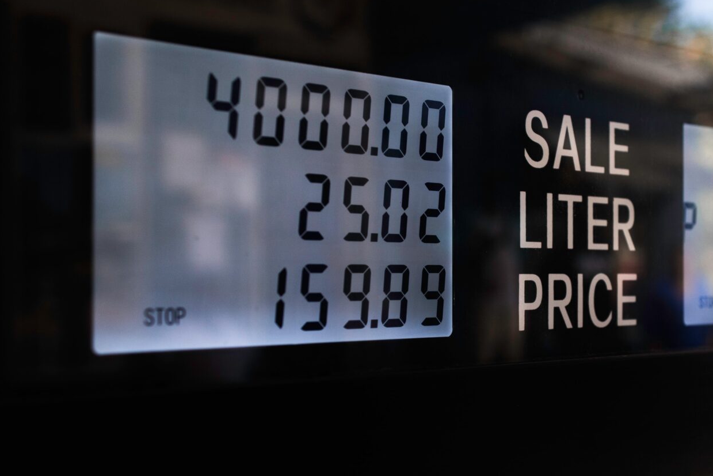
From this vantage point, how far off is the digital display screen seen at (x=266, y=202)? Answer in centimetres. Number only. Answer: 42.0
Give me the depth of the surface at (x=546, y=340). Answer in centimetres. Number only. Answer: 49.9
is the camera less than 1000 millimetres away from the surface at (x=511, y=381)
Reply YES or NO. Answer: YES
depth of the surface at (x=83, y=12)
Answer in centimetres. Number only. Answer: 38.0
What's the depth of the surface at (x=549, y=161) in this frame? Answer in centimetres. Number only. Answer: 50.6
